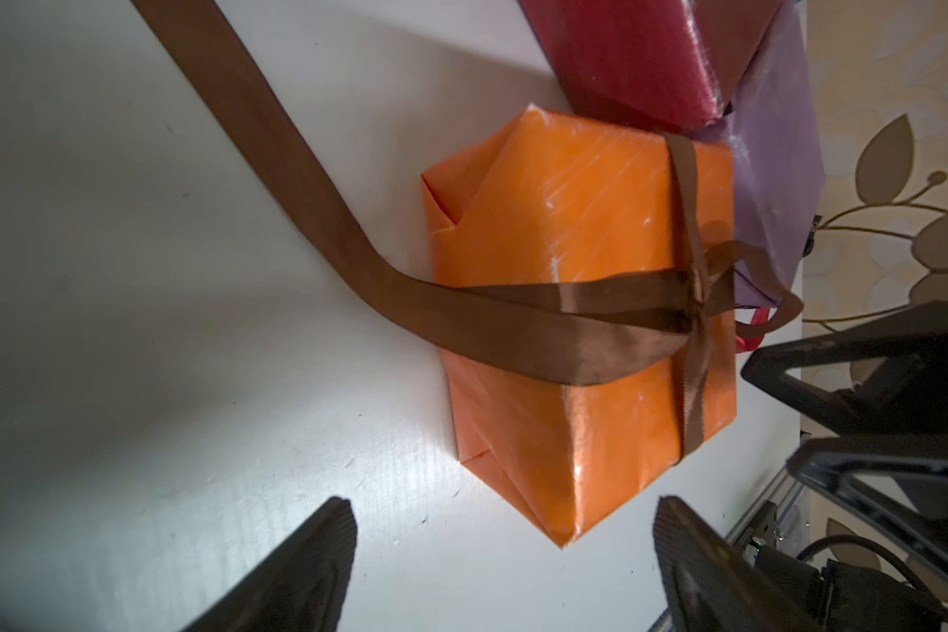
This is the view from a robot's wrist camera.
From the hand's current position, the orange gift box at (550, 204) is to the right.
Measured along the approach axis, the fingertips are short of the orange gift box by 44 millimetres.
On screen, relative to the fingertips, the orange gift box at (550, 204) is higher.
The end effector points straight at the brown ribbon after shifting 45 millimetres to the right and 30 millimetres up.
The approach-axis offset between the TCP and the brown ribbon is 51 millimetres.
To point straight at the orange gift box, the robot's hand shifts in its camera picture up.
